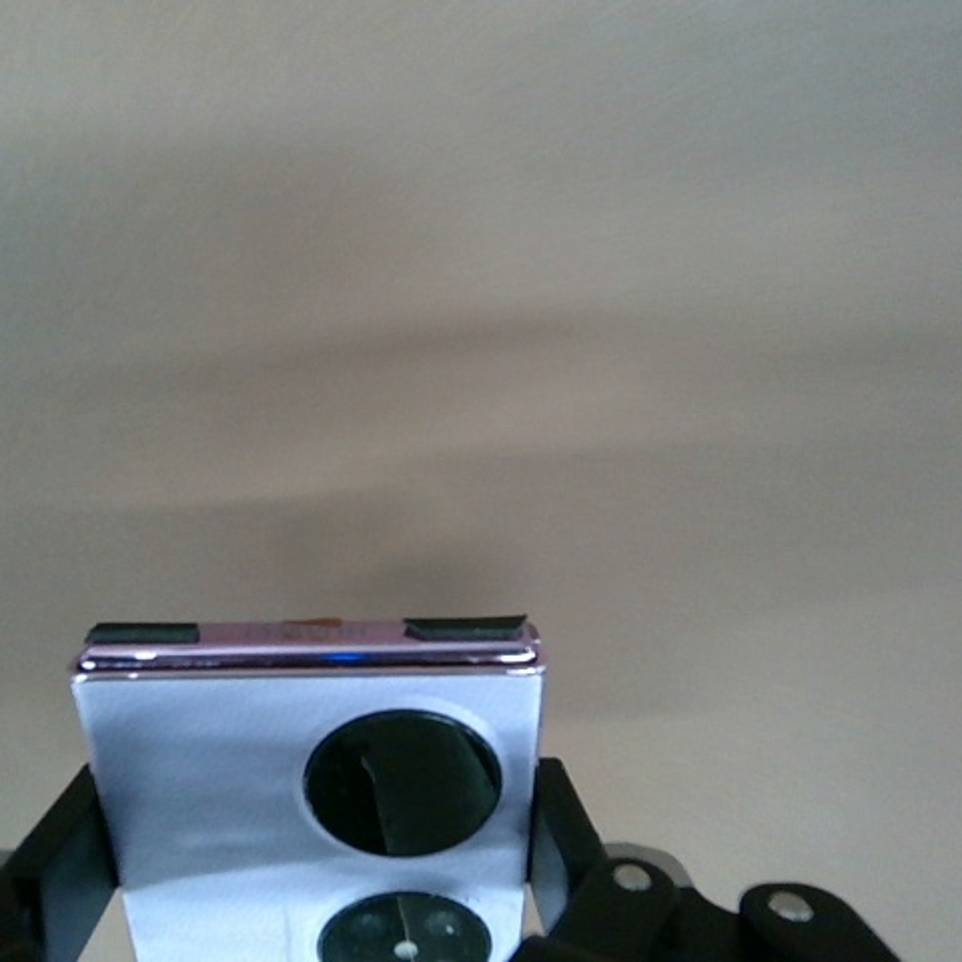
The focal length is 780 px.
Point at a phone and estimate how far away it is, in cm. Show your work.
Position in the image: (317, 782)
Edge pixels: (101, 796), (532, 788)
Apparent size = √((532 - 101)² + (796 - 788)²) = 431 px
Physical size ≈ 7.2 cm
Distance from the camera = focal length · physical size / apparent size = 780 · 7.2 / 431 = 13.0 cm
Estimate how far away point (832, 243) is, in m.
0.166
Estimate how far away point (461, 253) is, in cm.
16.7
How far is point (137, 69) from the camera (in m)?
0.151
